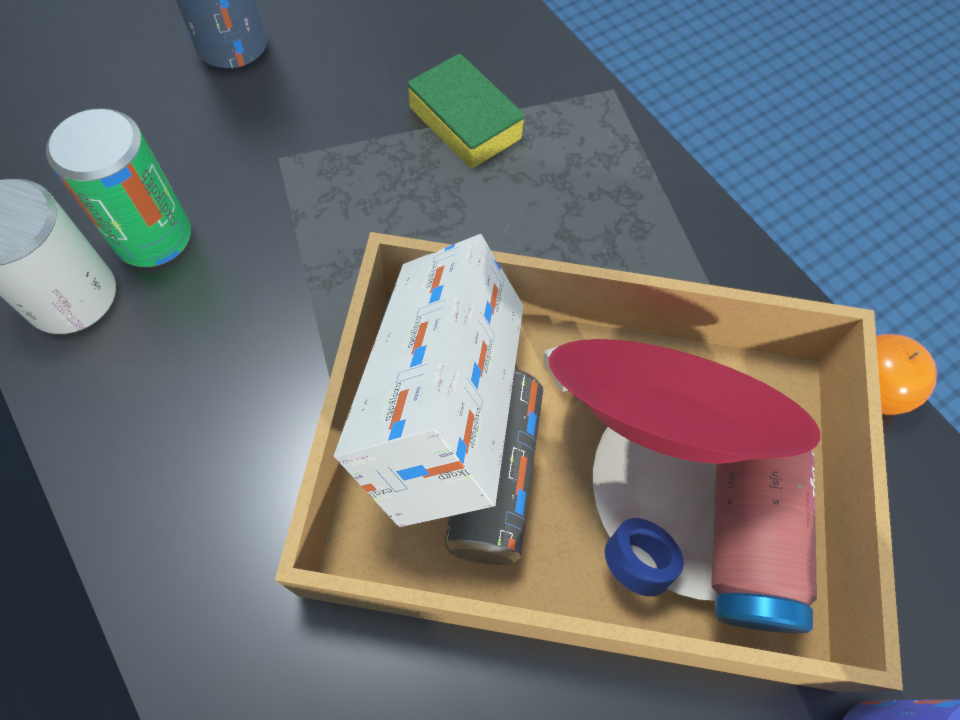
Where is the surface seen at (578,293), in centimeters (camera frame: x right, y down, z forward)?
(7.7, -5.2, 57.4)

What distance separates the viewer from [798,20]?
6.940 ft

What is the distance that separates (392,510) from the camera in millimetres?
452

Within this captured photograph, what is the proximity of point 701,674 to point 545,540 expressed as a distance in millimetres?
138

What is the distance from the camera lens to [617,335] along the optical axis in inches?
24.04

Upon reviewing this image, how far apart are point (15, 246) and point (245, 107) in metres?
0.277

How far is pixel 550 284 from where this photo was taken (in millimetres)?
569

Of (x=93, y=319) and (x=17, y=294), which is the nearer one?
(x=17, y=294)

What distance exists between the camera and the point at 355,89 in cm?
72.0

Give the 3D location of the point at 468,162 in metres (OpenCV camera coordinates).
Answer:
(-0.011, -0.181, 0.676)

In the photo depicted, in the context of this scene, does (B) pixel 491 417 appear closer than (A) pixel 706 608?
Yes

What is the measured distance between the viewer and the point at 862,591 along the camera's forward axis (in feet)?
1.577

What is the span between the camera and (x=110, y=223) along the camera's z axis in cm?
56.6

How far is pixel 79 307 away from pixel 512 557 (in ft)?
1.265

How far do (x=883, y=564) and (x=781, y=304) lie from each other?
19.0cm

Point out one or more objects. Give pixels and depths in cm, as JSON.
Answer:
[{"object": "sponge", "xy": [465, 110], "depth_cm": 67.1}]

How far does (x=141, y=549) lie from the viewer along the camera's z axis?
528 millimetres
